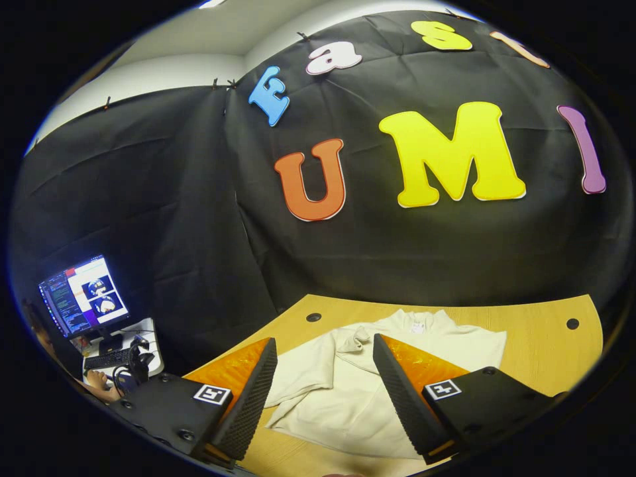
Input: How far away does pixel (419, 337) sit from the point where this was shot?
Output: 44.3 centimetres.
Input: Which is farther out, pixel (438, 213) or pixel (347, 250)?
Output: Pixel (347, 250).
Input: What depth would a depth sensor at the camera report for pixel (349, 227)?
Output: 71.6 centimetres.
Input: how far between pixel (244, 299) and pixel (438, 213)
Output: 95.8 centimetres.
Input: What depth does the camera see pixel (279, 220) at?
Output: 90.9 centimetres.
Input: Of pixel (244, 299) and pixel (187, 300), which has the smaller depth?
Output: Pixel (187, 300).
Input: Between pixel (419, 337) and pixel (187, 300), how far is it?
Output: 98.7 centimetres.
